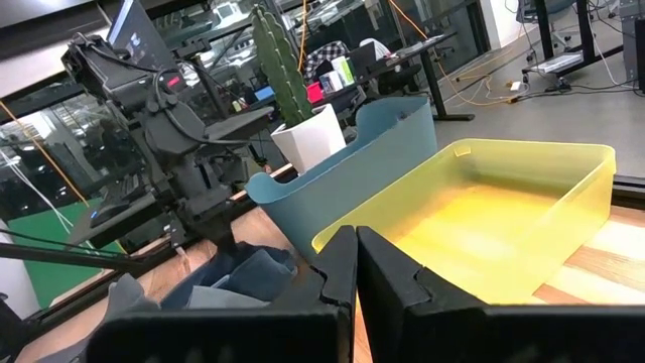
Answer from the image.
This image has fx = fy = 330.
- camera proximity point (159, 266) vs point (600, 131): Point (159, 266).
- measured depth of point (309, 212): 0.364 metres.
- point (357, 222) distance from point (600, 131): 2.565 metres.
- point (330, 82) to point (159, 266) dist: 2.416 metres.
